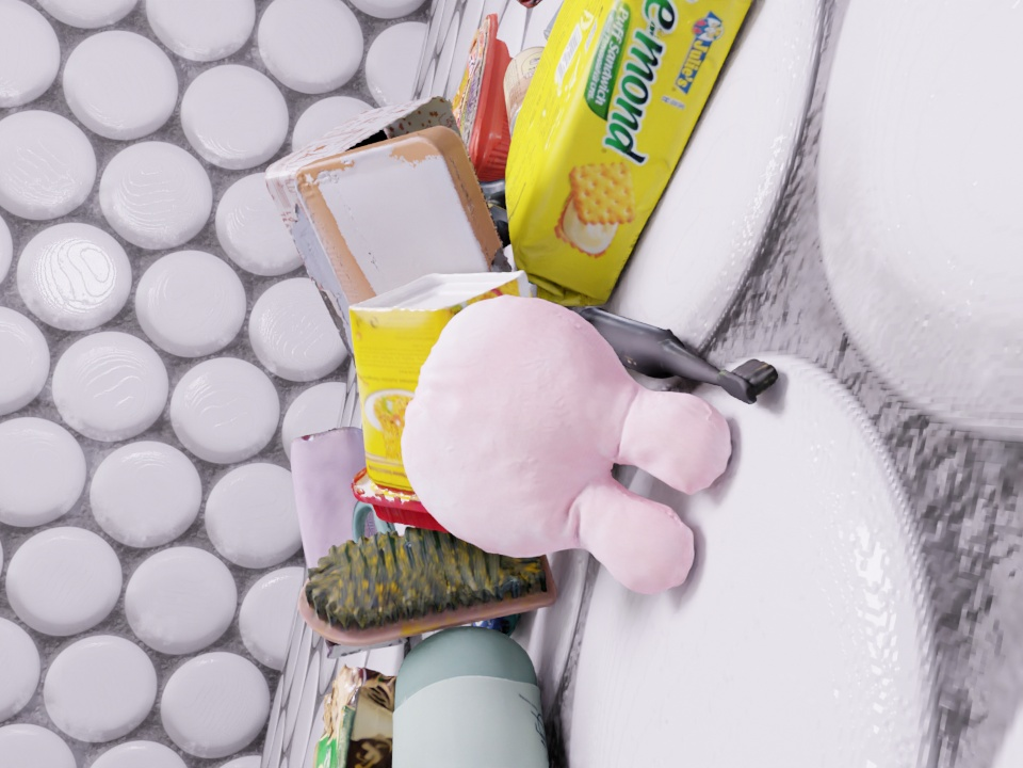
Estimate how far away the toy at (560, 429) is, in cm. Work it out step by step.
Edge pixels: (423, 364), (724, 473)
True size across the view ≈ 14.5 cm
Apparent size = √((724 − 423)² + (473 − 364)²) = 320 px
Focal length ≈ 980 px
Distance = focal length × true size ÷ apparent size = 980 × 14.5 ÷ 320 = 44.4 cm
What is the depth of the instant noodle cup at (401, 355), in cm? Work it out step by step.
Edge pixels: (493, 272), (374, 508)
True size across the view ≈ 14.9 cm
Apparent size = √((493 − 374)² + (508 − 272)²) = 264 px
Distance = focal length × true size ÷ apparent size = 980 × 14.9 ÷ 264 = 55.3 cm
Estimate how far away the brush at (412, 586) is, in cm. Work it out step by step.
Edge pixels: (301, 612), (544, 558)
True size across the view ≈ 14.5 cm
Apparent size = √((544 − 301)² + (612 − 558)²) = 249 px
Distance = focal length × true size ÷ apparent size = 980 × 14.5 ÷ 249 = 57.1 cm
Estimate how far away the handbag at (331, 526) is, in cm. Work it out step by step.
Edge pixels: (323, 431), (354, 653)
True size across the view ≈ 21.6 cm
Apparent size = √((354 − 323)² + (653 − 431)²) = 224 px
Distance = focal length × true size ÷ apparent size = 980 × 21.6 ÷ 224 = 94.5 cm
